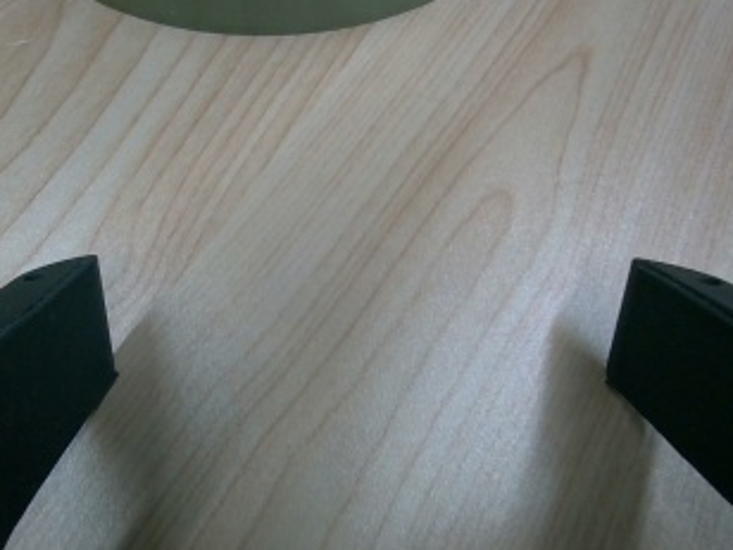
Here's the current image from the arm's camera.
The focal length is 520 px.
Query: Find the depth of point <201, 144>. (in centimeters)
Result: 11.4
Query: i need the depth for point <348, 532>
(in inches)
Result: 3.4
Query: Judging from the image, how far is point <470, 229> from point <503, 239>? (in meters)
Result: 0.007
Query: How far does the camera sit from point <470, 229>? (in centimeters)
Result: 11.1
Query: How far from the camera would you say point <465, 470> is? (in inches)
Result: 3.6
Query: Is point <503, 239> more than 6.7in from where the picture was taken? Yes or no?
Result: no
